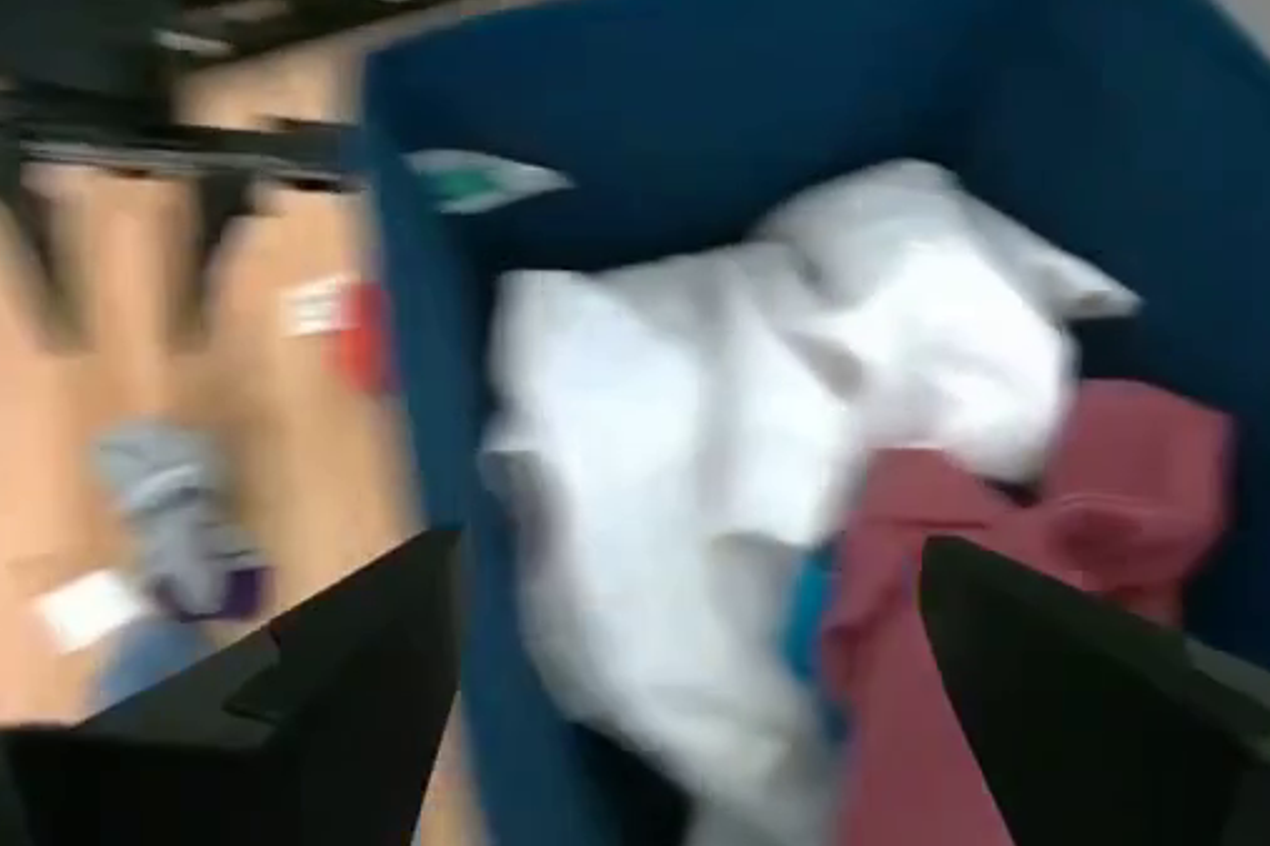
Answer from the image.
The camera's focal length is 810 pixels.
Not the length, the width: how wide is the white tag at [96, 604] (cm)? Return JSON.
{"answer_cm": 5.1}
